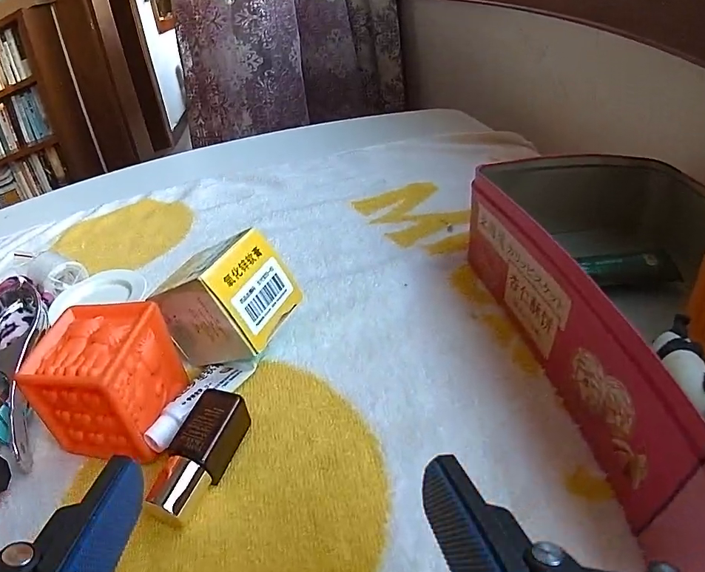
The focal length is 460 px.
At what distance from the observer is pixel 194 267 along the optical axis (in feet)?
0.648

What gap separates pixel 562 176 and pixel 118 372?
27.7 cm

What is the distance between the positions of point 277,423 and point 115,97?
5.652 ft

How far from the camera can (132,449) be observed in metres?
0.163

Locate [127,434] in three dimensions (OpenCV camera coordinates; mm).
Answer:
(-89, 59, 159)

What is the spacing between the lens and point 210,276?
180mm

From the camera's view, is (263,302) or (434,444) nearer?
(434,444)

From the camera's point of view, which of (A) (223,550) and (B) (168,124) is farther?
(B) (168,124)

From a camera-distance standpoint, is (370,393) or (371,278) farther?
(371,278)

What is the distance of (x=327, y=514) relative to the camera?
0.486ft

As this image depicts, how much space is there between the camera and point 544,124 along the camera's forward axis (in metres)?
0.472

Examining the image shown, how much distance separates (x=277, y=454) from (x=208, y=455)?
29 millimetres

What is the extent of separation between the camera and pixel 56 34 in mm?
1197

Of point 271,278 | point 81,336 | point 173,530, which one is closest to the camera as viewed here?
point 173,530

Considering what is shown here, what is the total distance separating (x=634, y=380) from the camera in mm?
131

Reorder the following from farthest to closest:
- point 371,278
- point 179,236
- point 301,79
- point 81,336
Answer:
point 301,79
point 179,236
point 371,278
point 81,336

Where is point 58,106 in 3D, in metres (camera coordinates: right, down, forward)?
(-0.994, -0.678, 1.272)

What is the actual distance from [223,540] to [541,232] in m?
0.179

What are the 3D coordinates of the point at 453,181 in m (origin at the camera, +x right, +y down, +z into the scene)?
(0.087, -0.089, 0.373)

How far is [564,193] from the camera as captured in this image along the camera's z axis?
0.909 feet

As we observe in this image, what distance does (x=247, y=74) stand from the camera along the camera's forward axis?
0.711 meters

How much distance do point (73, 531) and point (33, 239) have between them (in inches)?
17.22

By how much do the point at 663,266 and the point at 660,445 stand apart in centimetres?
16.0
